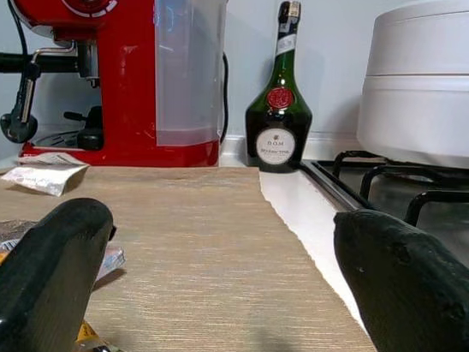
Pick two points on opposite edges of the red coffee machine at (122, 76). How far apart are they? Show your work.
Physical size ≈ 24.6 cm
Edges: (21, 76), (221, 76)
Size in the image = 221 - 21 = 200 px
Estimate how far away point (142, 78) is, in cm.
39.5
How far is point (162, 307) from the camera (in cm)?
18.3
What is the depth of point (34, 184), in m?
0.37
